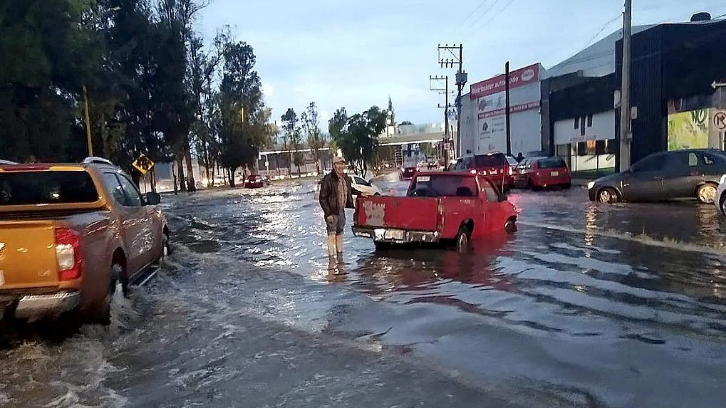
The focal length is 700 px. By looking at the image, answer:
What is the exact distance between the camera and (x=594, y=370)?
574 centimetres

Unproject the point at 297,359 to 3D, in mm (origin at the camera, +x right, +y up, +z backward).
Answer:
(-604, -1424, -6418)

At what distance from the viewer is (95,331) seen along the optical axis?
7.45 meters

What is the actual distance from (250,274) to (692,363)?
7.22 m

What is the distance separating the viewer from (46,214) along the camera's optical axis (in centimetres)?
851

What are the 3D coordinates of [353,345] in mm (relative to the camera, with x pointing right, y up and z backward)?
(-91, -1376, -6801)

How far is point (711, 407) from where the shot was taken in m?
4.86

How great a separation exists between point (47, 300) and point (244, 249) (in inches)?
335

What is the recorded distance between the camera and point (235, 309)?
8.73 metres

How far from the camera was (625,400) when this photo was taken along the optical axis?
199 inches

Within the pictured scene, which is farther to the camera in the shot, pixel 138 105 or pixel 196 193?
pixel 196 193

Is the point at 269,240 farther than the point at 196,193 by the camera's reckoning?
No

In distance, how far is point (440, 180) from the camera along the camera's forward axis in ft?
45.0

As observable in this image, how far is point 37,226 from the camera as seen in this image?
6.46m

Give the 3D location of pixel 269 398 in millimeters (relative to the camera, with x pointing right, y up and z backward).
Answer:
(-719, -1501, -5406)

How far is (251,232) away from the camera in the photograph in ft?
61.8

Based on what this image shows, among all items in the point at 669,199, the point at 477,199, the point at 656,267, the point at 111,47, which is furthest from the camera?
the point at 111,47

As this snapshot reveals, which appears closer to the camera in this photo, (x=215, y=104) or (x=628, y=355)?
(x=628, y=355)

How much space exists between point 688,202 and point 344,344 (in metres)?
17.0

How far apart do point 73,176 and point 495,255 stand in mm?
6963

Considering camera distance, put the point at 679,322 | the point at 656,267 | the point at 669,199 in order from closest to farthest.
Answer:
the point at 679,322, the point at 656,267, the point at 669,199

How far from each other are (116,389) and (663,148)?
32.1m

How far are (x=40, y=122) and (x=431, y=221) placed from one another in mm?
14914
